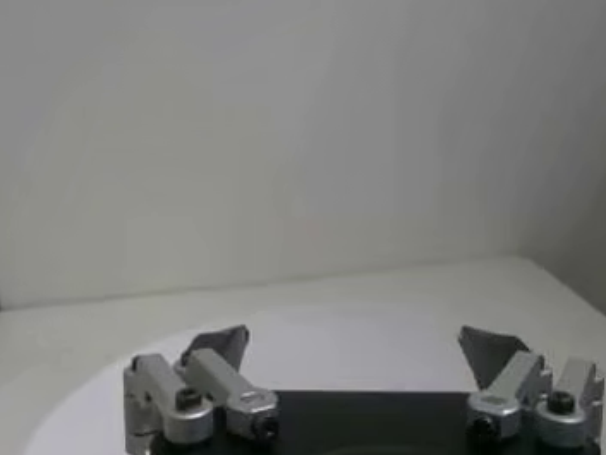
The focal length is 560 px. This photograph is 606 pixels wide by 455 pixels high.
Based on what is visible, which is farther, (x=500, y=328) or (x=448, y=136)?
(x=448, y=136)

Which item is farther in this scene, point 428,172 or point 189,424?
point 428,172

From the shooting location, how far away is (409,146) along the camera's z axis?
0.641 metres

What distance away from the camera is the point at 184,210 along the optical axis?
0.661 m

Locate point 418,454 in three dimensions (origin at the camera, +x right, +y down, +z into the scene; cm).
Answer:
(2.8, 5.4, 13.6)

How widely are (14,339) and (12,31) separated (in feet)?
1.078

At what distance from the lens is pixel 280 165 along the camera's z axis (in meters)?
0.647

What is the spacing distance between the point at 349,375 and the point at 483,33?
40.5cm

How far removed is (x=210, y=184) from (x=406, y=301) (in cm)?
25.9

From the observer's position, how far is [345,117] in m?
0.633

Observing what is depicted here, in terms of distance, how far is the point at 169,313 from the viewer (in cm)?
61.8

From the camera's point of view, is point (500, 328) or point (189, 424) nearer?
point (189, 424)

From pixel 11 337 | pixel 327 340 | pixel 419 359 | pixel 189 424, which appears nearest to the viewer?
pixel 189 424

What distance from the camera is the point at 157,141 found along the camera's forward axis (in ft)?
2.107

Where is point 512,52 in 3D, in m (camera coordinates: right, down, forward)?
(0.236, -0.197, 0.613)

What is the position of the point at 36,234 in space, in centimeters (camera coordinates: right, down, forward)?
(-31.1, 0.7, 67.2)

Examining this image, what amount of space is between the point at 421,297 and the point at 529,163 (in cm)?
21.7

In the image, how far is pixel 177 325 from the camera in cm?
58.2

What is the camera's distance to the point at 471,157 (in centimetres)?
64.4

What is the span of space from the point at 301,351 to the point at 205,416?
1.146 feet

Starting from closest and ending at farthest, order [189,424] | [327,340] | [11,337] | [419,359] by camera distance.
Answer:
[189,424] → [419,359] → [327,340] → [11,337]

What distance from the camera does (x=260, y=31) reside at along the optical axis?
0.609 metres

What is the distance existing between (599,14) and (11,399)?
2.279 feet
